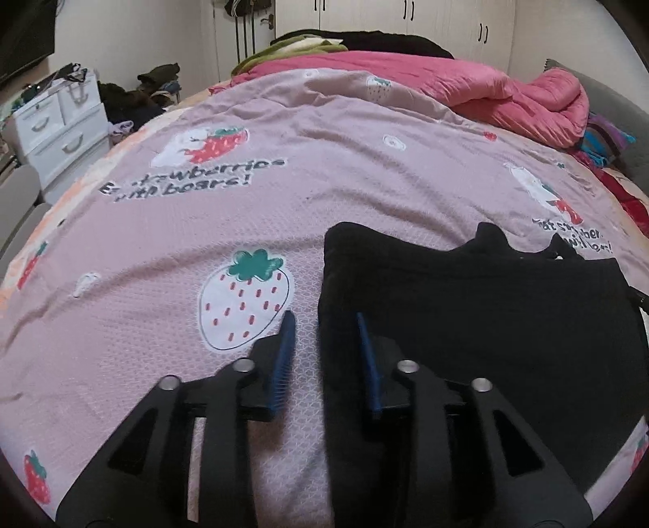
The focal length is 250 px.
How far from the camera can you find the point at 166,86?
49.52 inches

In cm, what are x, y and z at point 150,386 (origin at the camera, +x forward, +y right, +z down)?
(10.4, -10.0, 7.3)

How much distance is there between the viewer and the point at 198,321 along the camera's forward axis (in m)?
0.14

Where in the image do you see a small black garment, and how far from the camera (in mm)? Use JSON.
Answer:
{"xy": [478, 317], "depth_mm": 133}

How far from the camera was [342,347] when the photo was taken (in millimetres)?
118

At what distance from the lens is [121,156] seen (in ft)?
1.07

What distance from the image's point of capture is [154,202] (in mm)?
215

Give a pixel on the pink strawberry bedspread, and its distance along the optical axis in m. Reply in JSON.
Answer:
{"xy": [244, 202], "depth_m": 0.213}

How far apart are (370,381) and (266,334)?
76 mm

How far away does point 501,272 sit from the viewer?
0.16 meters

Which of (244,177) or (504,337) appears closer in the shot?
(504,337)

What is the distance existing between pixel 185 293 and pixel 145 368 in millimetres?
58

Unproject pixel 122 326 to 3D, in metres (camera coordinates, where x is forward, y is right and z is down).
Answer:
(0.124, -0.137, 0.046)

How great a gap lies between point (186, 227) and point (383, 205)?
0.17 meters

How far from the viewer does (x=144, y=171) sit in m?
0.26

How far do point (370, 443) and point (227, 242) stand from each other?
160mm

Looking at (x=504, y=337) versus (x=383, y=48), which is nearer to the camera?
(x=504, y=337)

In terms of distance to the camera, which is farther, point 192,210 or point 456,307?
point 192,210

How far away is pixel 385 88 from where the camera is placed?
15.91 inches
